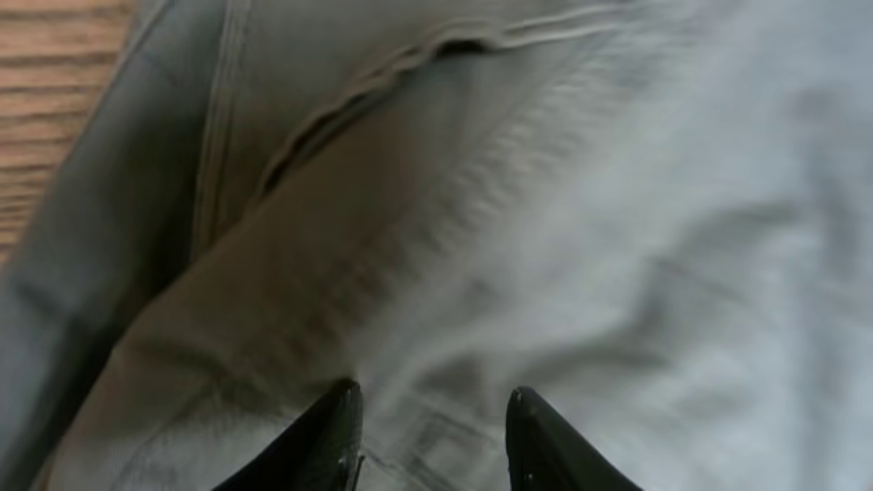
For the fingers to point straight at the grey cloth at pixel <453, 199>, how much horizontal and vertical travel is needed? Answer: right 0.6 cm, up 2.3 cm
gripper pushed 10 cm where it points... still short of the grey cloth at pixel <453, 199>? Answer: no
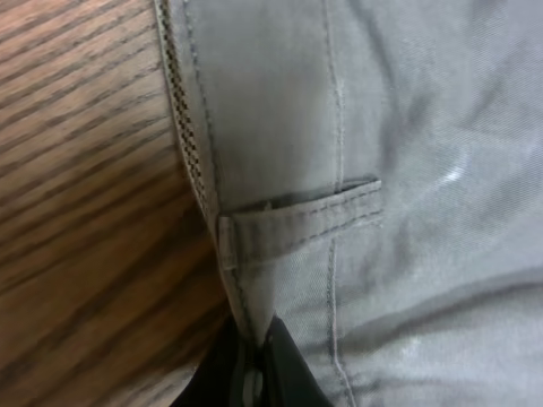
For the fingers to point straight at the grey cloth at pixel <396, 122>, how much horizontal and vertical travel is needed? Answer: right 4.0 cm, up 4.8 cm
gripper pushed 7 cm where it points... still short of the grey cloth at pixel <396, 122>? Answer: no
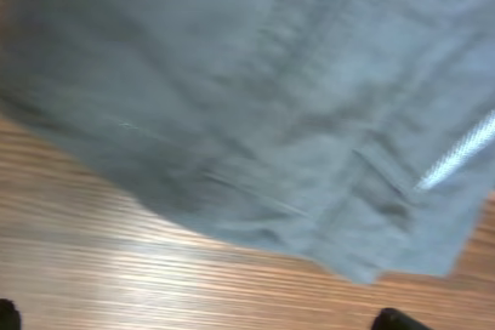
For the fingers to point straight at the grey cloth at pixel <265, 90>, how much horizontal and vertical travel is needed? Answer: right 3.8 cm, up 2.1 cm
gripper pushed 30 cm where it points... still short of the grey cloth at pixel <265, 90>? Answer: no
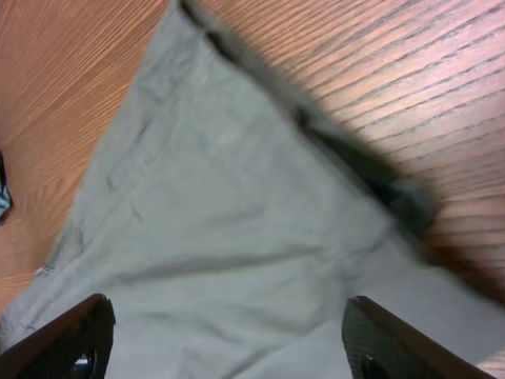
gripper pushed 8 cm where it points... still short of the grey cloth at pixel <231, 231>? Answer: yes
